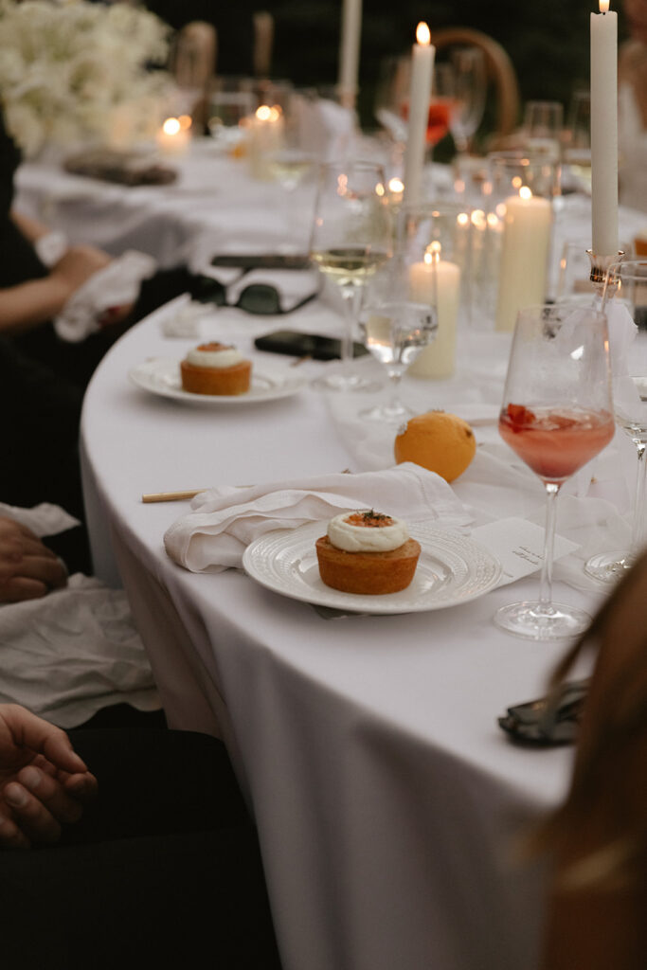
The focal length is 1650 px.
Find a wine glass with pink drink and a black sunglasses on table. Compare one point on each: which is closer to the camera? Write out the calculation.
Wine glass with pink drink: at (556, 432), depth ≈ 107.7 cm
Black sunglasses on table: at (246, 296), depth ≈ 194.9 cm
Depths: 107.7 < 194.9
Answer: wine glass with pink drink
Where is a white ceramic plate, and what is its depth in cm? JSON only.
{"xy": [425, 592], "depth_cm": 112.7}
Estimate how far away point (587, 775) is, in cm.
77.0
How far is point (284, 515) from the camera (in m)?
1.215
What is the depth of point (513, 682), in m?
1.051
